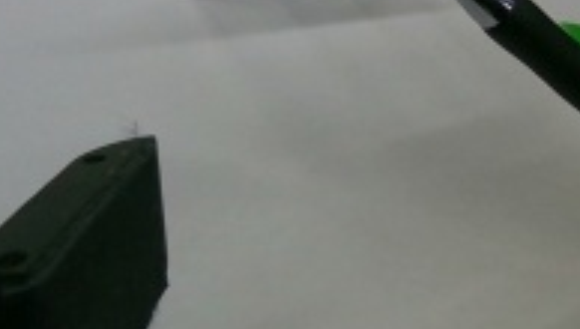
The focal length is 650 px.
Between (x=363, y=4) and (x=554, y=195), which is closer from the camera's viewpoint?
(x=554, y=195)

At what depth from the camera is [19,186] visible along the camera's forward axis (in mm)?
197

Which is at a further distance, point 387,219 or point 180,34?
point 180,34

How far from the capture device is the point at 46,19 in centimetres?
24.8

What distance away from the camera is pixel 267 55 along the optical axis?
0.273 meters

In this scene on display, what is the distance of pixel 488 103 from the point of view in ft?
0.975

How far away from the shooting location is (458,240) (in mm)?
232

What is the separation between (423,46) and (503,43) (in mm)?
184

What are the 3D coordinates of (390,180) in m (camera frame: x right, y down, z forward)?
(0.038, 0.006, 0.244)

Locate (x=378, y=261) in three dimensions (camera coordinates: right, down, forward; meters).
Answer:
(0.030, 0.032, 0.216)

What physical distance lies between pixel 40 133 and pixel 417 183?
0.435 feet

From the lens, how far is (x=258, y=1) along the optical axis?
29.6 cm

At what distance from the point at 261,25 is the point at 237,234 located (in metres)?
0.114

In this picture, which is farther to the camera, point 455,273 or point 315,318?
point 455,273

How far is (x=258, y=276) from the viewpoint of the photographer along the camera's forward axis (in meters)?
0.200

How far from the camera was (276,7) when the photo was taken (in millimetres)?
298

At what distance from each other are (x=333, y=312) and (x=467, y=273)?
0.181 feet

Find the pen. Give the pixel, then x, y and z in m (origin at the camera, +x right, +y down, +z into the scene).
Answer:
(533,28), at (0.051, -0.029, 0.130)
